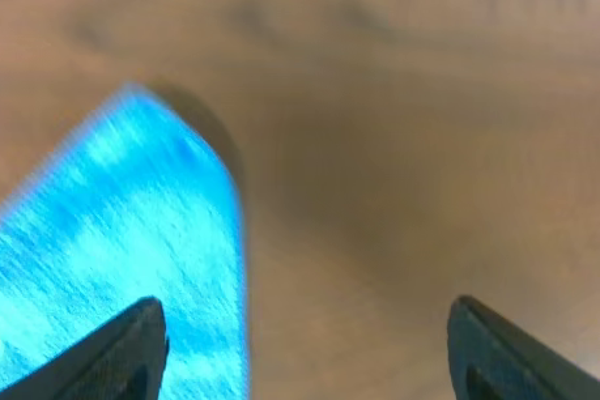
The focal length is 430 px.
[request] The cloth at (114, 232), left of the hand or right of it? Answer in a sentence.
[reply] To line up with the cloth at (114, 232), the gripper must shift left.
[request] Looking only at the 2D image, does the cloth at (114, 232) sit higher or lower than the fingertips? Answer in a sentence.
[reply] In the 2D image, the cloth at (114, 232) appears higher than the fingertips.
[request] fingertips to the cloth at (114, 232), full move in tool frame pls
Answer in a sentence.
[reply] In the end effector's frame, the offset from the fingertips to the cloth at (114, 232) is 96 mm to the left, 45 mm down and 113 mm forward.
